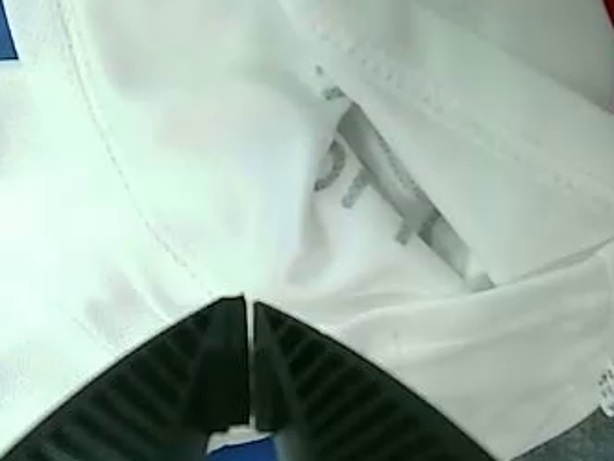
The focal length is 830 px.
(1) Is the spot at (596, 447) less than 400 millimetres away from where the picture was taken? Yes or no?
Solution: yes
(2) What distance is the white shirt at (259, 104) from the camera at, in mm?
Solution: 177 millimetres
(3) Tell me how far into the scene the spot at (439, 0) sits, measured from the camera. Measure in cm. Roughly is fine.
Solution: 17 centimetres
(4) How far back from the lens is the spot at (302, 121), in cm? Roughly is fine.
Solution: 18 centimetres
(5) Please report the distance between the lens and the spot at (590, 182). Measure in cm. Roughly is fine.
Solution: 17 centimetres
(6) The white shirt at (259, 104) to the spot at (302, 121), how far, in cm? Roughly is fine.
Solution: 1 centimetre
